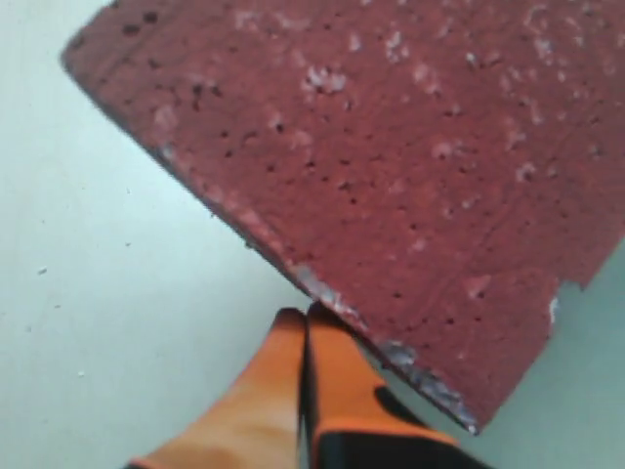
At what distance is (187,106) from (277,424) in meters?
0.058

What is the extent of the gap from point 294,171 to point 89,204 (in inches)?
7.16

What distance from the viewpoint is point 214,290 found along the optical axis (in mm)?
232

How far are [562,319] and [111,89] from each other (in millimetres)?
224

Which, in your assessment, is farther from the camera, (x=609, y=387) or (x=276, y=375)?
(x=609, y=387)

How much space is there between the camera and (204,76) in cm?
9.1

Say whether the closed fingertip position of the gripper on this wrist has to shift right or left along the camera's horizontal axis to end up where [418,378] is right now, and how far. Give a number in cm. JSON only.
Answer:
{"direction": "right", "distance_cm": 2.4}

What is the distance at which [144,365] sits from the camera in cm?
22.2

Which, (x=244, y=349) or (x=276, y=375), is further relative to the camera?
(x=244, y=349)

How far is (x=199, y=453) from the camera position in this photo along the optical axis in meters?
0.060

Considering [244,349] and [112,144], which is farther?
[112,144]

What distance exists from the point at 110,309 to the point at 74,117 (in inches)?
4.11

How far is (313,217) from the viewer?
0.099 m

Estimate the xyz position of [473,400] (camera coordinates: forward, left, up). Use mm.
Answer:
(113, -38, -43)

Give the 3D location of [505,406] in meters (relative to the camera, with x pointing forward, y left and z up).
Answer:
(0.220, -0.088, -0.087)

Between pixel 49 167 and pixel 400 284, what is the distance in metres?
0.214

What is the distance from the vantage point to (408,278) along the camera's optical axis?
10.5 centimetres

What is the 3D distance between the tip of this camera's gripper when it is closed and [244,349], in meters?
0.113

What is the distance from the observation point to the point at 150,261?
23.5 centimetres

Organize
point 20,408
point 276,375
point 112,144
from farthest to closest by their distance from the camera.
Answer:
point 112,144
point 20,408
point 276,375

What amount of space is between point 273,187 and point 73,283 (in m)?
0.176

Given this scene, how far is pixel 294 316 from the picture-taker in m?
0.108

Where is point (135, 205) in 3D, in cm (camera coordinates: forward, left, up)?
(24.3, 8.9, 0.4)

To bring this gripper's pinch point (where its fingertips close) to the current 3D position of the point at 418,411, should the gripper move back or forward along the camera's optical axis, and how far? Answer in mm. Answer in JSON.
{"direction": "forward", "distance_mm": 97}

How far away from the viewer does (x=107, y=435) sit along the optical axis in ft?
0.700

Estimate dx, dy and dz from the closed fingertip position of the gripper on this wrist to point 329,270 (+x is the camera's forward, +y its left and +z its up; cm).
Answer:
(-2.0, -0.4, 2.0)

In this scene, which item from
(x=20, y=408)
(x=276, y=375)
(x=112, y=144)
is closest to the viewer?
(x=276, y=375)
